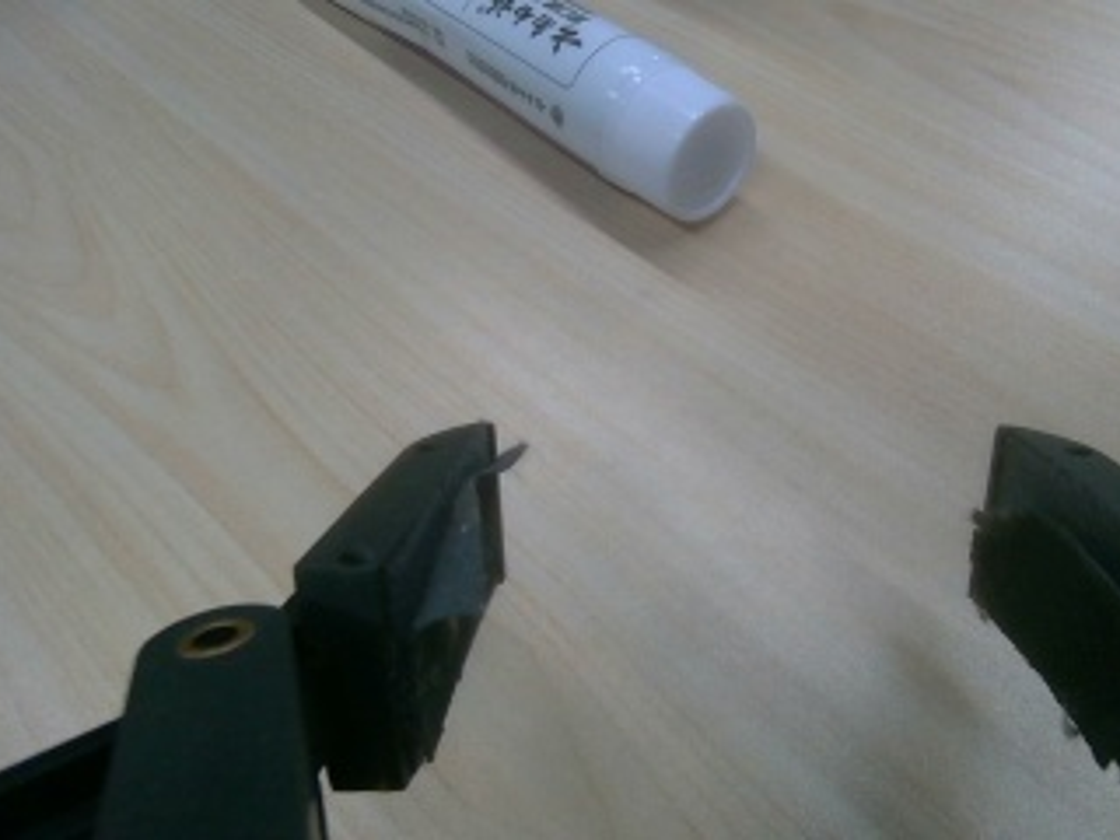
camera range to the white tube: 16.0 cm.
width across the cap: 3.1 cm.
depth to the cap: 15.3 cm.
